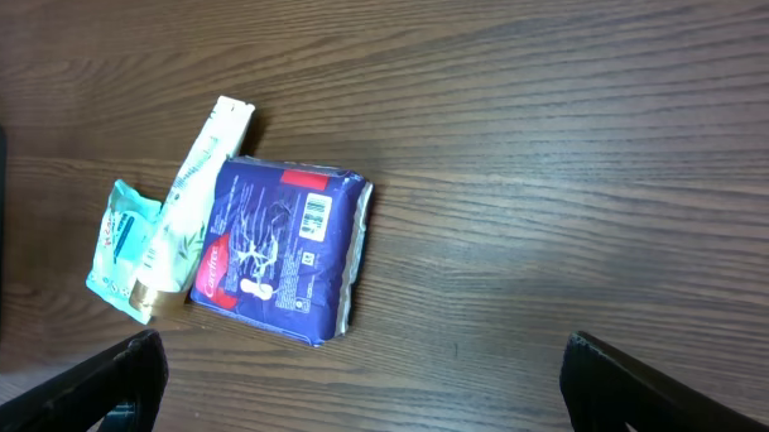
[request] If a divider were set up midway between the purple pack at pixel column 284, row 235 and the teal packet at pixel column 130, row 215, which compartment would the teal packet at pixel column 130, row 215 end up in, from the camera's view: right or left?
[reply] left
[request] Is the teal packet at pixel column 130, row 215's pixel column index in the image lower than the purple pack at pixel column 284, row 235's?
[reply] yes
